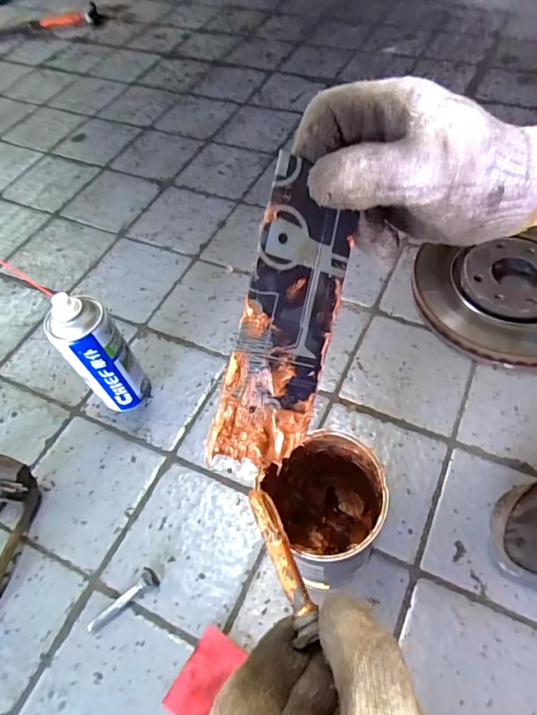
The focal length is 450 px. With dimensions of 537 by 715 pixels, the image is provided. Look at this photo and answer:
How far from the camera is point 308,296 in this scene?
245 mm

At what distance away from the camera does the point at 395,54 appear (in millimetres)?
1034

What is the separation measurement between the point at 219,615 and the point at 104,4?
1737 mm

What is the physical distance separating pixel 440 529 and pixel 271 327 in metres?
0.367

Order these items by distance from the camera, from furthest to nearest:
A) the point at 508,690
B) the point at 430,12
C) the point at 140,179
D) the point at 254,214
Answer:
the point at 430,12 → the point at 140,179 → the point at 254,214 → the point at 508,690

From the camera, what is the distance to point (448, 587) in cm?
45.0

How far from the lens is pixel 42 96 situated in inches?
44.64

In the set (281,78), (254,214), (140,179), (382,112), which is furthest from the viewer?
(281,78)

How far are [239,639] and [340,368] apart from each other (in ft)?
1.098

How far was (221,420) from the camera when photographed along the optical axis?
240 millimetres

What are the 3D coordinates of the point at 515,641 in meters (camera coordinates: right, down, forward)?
(0.238, 0.273, 0.417)

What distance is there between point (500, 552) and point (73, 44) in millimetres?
1554

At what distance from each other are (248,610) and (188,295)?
1.485 ft

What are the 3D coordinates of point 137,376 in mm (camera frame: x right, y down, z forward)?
(-163, 24, 570)

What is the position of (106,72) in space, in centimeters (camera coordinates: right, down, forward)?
(-41.1, -72.7, 117.0)

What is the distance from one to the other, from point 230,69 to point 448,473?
1.082 metres

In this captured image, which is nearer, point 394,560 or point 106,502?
point 394,560

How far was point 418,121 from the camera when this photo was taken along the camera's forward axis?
0.235m

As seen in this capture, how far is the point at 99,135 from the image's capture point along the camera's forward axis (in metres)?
1.001

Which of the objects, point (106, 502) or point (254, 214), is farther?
point (254, 214)

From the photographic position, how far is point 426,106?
0.764ft

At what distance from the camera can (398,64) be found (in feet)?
3.306

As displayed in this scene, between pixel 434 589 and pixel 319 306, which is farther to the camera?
pixel 434 589
